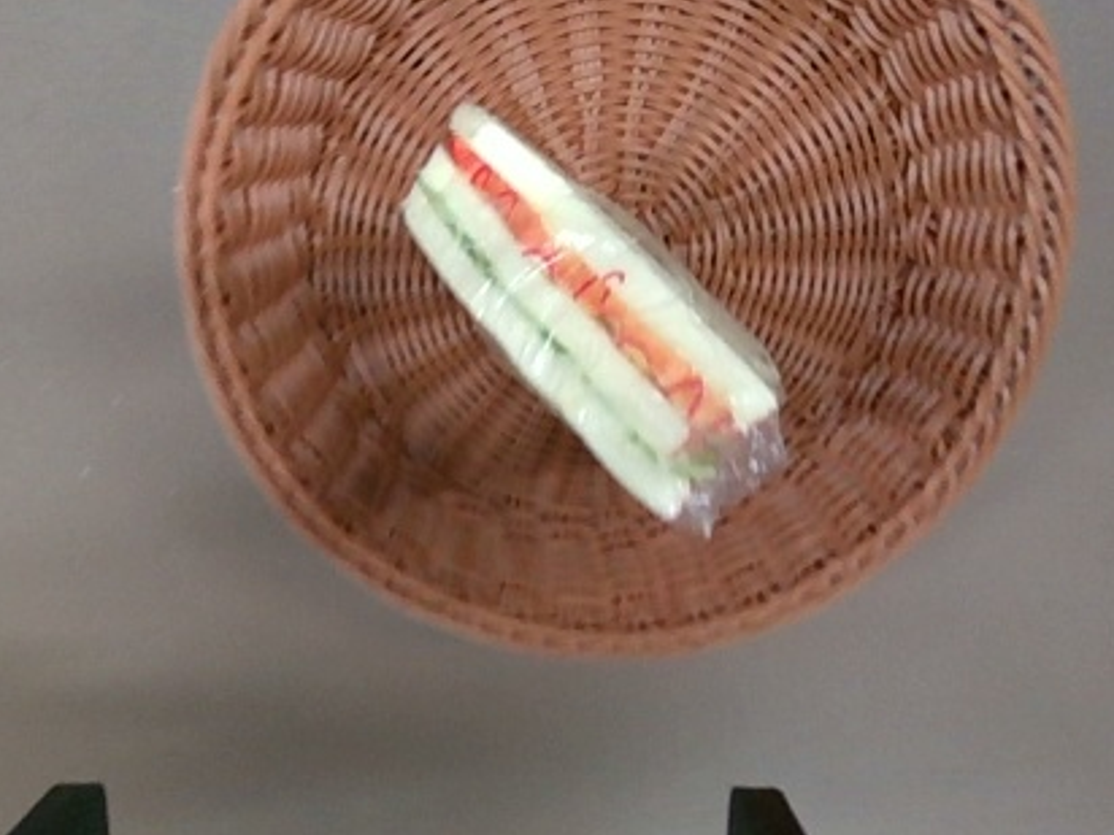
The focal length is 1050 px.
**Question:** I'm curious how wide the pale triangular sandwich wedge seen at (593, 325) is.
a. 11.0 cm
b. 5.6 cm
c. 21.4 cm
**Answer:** b

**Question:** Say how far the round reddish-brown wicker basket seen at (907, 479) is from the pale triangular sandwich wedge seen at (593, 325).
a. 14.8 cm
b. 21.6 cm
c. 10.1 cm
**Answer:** a

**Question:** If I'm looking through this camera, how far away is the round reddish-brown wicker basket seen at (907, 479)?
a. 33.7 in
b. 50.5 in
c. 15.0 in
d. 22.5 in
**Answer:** c

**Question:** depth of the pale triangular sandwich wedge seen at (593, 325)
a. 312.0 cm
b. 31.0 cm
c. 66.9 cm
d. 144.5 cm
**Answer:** b

